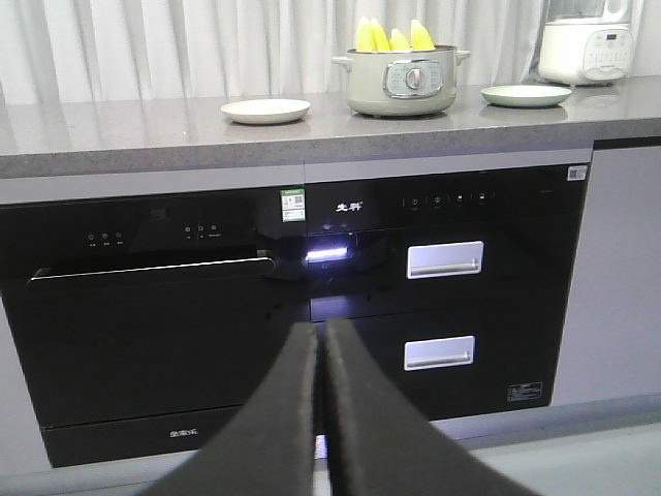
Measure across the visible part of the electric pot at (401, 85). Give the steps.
True span ≈ 12.6 cm
Edge pixels: (400, 50), (403, 114)
Span in pixels = √((403 - 400)² + (114 - 50)²) = 64 px
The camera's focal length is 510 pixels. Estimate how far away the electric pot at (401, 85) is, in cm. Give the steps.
Depth = focal length · true span / span in pixels = 510 · 12.6 / 64 = 100.4 cm
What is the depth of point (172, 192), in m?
0.959
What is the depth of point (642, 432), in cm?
134.9
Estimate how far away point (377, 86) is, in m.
1.057
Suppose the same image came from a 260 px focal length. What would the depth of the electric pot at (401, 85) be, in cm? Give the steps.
Depth = focal length · true span / span in pixels = 260 · 12.6 / 64 = 51.2 cm
